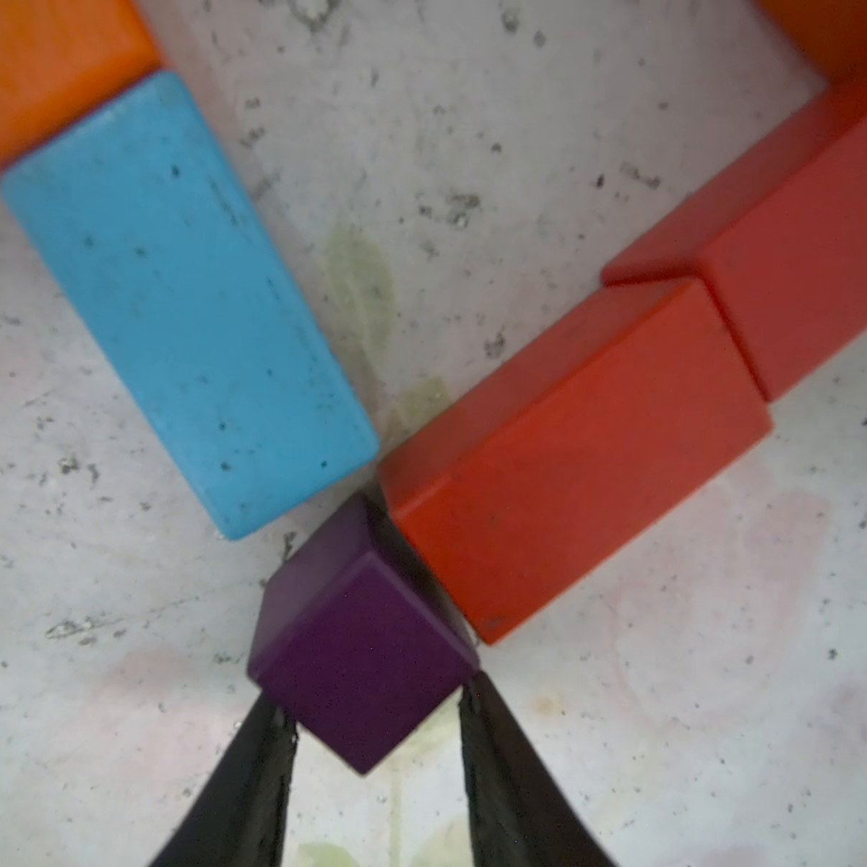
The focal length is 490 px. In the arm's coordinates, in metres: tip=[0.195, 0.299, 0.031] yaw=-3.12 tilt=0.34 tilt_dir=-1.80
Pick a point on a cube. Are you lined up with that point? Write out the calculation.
Cube: pixel (360, 646)
Spot straight below the gripper: (375, 704)
Gap right in the picture: about -0.004 m
Gap up in the picture: about 0.018 m
Picture right, in the arm's axes = (cos(yaw), sin(yaw)) = (cos(-3.12), sin(-3.12)) = (-1.000, -0.022)
Picture up, in the arm's axes = (-sin(yaw), cos(yaw)) = (0.022, -1.000)
Move = gap right * picture right + gap up * picture up = -0.004 * (-1.000, -0.022) + 0.018 * (0.022, -1.000) = (0.004, -0.018) m
New position = tip + move = (0.195, 0.299) + (0.004, -0.018) = (0.199, 0.281) m
Distance to move = sqrt(0.004^2 + (-0.018)^2) = 0.018 m
Lined up (within 0.02 m)? 0.018 < 0.02, so yes
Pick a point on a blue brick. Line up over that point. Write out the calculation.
Blue brick: pixel (180, 301)
Spot straight below the gripper: (375, 704)
Gap right in the picture: about -0.030 m
Gap up in the picture: about 0.070 m
Picture right, in the arm's axes = (cos(yaw), sin(yaw)) = (cos(-3.12), sin(-3.12)) = (-1.000, -0.022)
Picture up, in the arm's axes = (-sin(yaw), cos(yaw)) = (0.022, -1.000)
Move = gap right * picture right + gap up * picture up = -0.030 * (-1.000, -0.022) + 0.070 * (0.022, -1.000) = (0.032, -0.069) m
New position = tip + move = (0.195, 0.299) + (0.032, -0.069) = (0.227, 0.230) m
Distance to move = sqrt(0.032^2 + (-0.069)^2) = 0.076 m
Already lined up (within 0.02 m)? 0.076 >= 0.02, so no
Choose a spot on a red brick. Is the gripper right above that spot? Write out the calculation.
Red brick: pixel (572, 467)
Spot straight below the gripper: (375, 704)
Gap right in the picture: about 0.030 m
Gap up in the picture: about 0.046 m
Picture right, in the arm's axes = (cos(yaw), sin(yaw)) = (cos(-3.12), sin(-3.12)) = (-1.000, -0.022)
Picture up, in the arm's axes = (-sin(yaw), cos(yaw)) = (0.022, -1.000)
Move = gap right * picture right + gap up * picture up = 0.030 * (-1.000, -0.022) + 0.046 * (0.022, -1.000) = (-0.029, -0.047) m
New position = tip + move = (0.195, 0.299) + (-0.029, -0.047) = (0.166, 0.252) m
Distance to move = sqrt((-0.029)^2 + (-0.047)^2) = 0.055 m
Lined up (within 0.02 m)? 0.055 >= 0.02, so no
